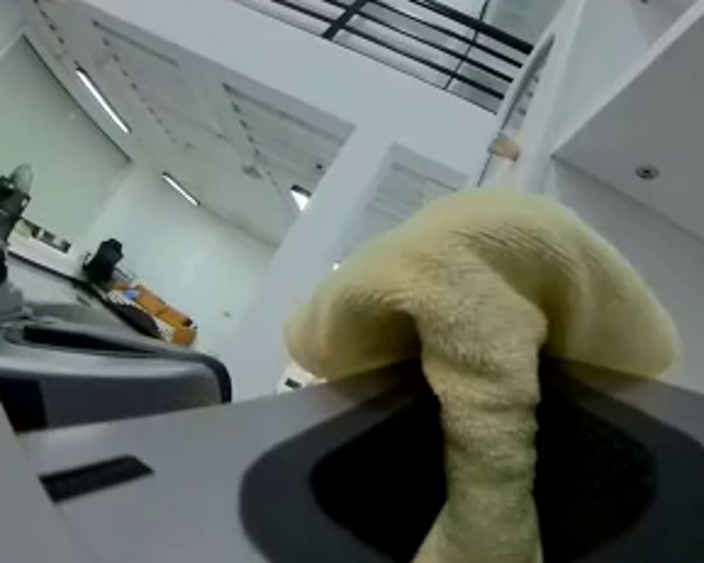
the spot at pixel 485,454 distance to camera	0.083 meters
the spot at pixel 617,318 distance from lens	0.079 meters
the spot at pixel 459,286 depth estimate	0.080 meters
the spot at pixel 376,106 camera distance	1.860 meters
the spot at pixel 417,249 depth estimate	0.085 meters
real distance the spot at pixel 464,471 to the spot at pixel 376,106	2.021 meters
